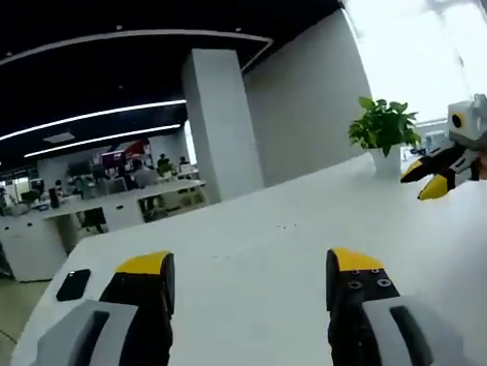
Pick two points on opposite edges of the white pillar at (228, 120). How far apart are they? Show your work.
Physical size ≈ 78.8 cm
Opposite edges: (190, 128), (250, 116)
Size in the image = √((250 − 190)² + (128 − 116)²) = 61 px
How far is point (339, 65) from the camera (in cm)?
203.8
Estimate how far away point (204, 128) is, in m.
2.54
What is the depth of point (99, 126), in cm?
362.9
